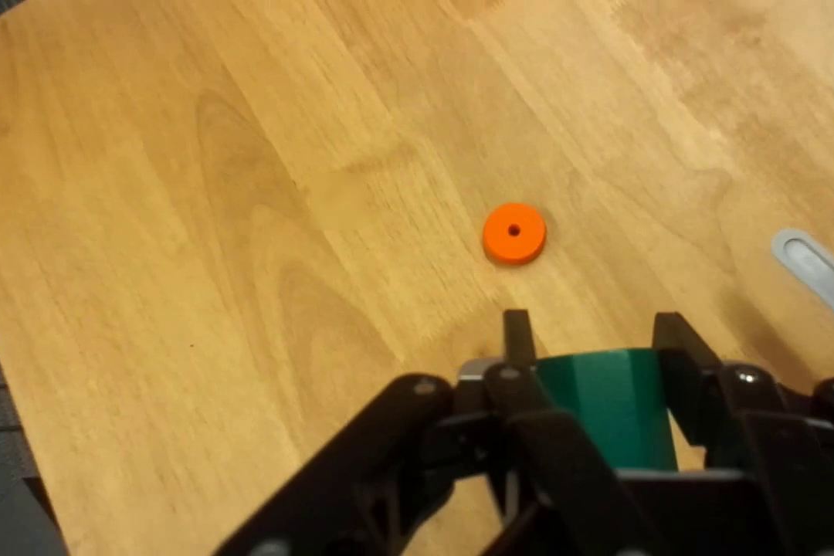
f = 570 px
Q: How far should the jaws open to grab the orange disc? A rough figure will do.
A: 37 mm
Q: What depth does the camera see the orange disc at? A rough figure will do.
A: 337 mm
